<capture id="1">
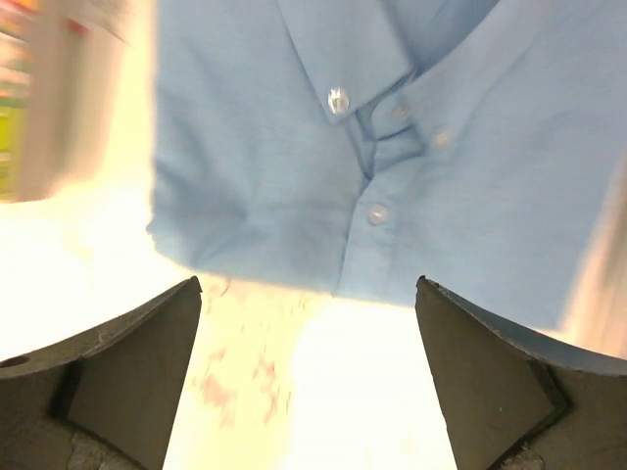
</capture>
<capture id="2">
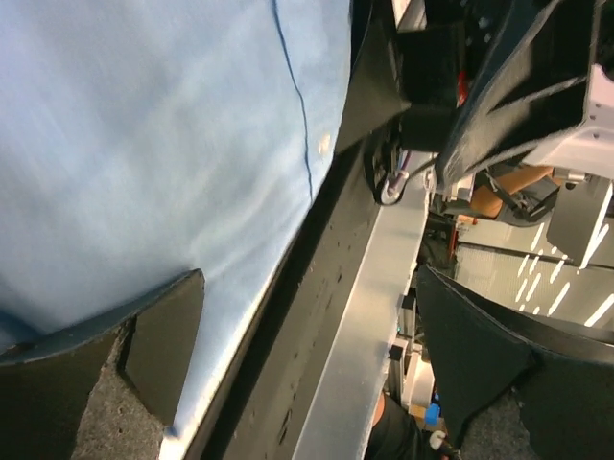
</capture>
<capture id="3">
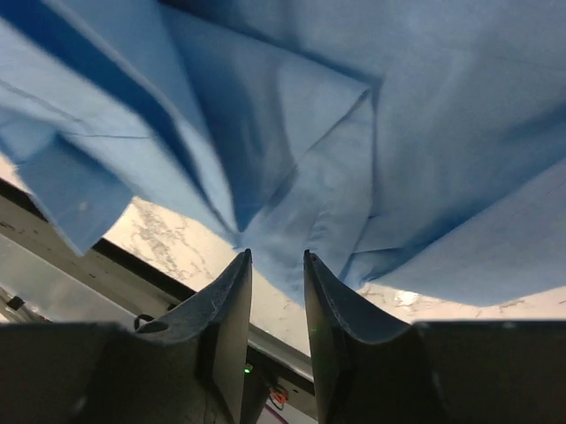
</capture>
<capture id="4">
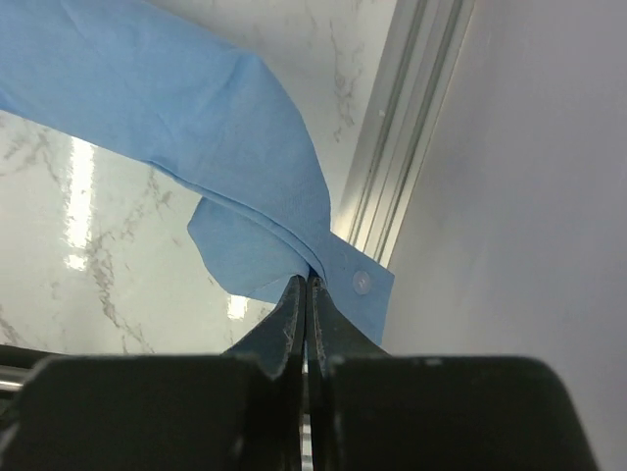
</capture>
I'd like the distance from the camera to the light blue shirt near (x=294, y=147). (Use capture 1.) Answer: About 9.8 inches
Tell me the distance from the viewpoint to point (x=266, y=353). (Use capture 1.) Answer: About 10.8 inches
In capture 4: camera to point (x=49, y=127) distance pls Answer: About 11.6 inches
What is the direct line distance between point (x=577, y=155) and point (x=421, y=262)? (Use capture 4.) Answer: About 6.2 inches
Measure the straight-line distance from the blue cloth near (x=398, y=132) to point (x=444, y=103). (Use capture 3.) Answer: About 0.7 inches
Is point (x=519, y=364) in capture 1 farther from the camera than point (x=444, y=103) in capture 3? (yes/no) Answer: No
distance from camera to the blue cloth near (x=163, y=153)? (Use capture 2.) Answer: About 5.1 inches
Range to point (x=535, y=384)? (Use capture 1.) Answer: About 2.8 inches
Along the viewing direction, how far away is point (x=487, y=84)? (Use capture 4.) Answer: About 10.9 inches
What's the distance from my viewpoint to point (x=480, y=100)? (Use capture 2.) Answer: About 6.3 inches
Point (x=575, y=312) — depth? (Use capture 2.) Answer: About 148.9 inches
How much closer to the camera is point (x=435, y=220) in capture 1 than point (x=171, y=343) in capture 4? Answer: 4.0 inches
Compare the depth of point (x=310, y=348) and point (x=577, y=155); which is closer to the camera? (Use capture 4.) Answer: Point (x=310, y=348)
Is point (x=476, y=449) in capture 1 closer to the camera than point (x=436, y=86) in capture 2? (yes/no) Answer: Yes
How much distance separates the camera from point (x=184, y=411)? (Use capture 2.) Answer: About 6.5 inches
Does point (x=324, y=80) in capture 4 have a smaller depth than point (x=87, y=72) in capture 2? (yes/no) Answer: No
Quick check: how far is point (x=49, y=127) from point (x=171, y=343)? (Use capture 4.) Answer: About 8.3 inches
